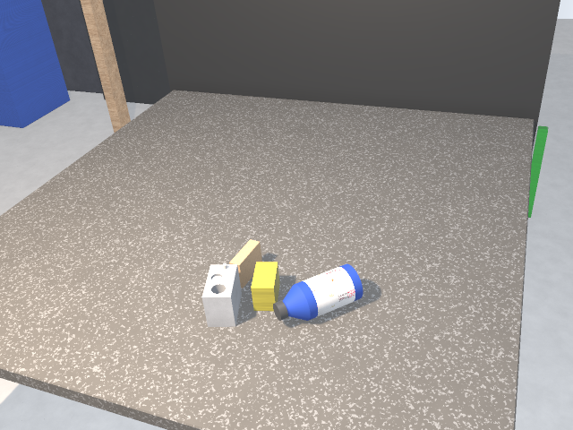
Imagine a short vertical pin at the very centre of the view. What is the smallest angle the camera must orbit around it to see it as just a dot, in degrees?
57 deg
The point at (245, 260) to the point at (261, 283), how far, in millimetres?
76 millimetres
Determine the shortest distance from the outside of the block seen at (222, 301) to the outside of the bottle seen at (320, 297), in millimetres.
64 millimetres
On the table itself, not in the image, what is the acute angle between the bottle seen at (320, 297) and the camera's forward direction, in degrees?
65 deg
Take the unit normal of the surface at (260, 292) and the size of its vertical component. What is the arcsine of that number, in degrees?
2 deg
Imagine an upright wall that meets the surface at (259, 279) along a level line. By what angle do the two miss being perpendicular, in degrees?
0 deg
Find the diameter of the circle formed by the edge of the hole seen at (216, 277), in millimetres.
19 millimetres
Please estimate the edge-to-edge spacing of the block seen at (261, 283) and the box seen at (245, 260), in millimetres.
21 millimetres
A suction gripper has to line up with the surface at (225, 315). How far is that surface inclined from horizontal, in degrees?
90 deg
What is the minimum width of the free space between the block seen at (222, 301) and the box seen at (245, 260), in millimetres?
12 millimetres
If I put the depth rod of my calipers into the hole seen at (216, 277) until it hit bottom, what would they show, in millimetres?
4 millimetres
